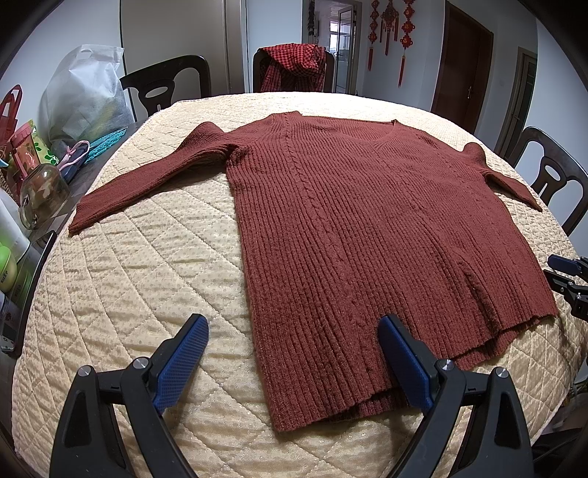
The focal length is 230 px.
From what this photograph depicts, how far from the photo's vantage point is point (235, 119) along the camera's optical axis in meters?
0.349

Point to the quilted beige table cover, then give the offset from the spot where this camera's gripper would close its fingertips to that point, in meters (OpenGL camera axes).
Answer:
(147,279), offset (-0.099, 0.016, -0.002)

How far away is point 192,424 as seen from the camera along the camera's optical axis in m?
0.079

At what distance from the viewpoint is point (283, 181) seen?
7.67 inches

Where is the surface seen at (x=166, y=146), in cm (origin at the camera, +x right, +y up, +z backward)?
(-19.2, 16.4, -28.3)

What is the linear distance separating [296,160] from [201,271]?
0.491 feet

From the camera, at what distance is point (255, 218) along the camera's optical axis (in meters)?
0.162

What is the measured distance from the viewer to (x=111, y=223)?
6.75 inches

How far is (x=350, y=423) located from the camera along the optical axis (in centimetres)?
8.3

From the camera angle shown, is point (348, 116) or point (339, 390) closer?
point (339, 390)

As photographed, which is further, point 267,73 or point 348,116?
point 267,73

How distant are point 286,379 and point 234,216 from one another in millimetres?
128

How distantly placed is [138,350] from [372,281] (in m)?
0.146

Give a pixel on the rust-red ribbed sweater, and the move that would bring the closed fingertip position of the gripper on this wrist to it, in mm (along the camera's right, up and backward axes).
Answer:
(368, 235), offset (54, 47, -23)

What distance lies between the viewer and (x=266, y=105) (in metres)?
0.416

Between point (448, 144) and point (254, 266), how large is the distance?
17.71 inches

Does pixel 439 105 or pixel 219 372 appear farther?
pixel 439 105

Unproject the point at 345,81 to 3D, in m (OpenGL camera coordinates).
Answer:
(0.857, 2.731, -2.773)

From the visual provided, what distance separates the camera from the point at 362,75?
251.3 cm
